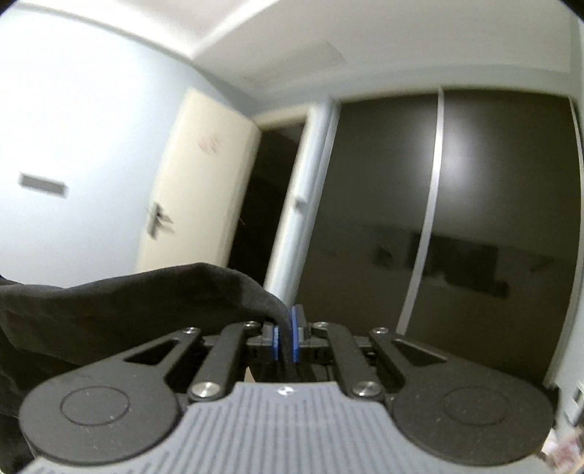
(1) Not the pixel distance, the real one: how far is the spot at (280,27) from the spot at (349,234)? Tell me briefly.
Solution: Around 4.8 feet, point to point.
(2) Work out how far the spot at (160,97) is from the camera's viewpoint. Tell me briefly.
Solution: Estimated at 5.6 feet.
(3) The spot at (349,234) closer than the spot at (523,264)?
Solution: No.
(4) Depth ordering question: the spot at (358,112) in front of the spot at (451,177) relative to the camera?
Solution: No.
(5) From where this photo was taken, how far away is the spot at (302,103)? Tell me briefly.
Solution: It's 6.6 feet away.
(6) Estimate the true distance between the spot at (160,97) and the spot at (302,103). Tell me briefly.
Solution: Close to 3.7 feet.
(7) Say the depth of the spot at (280,27). Tell me briefly.
Solution: Roughly 4.4 feet from the viewpoint.
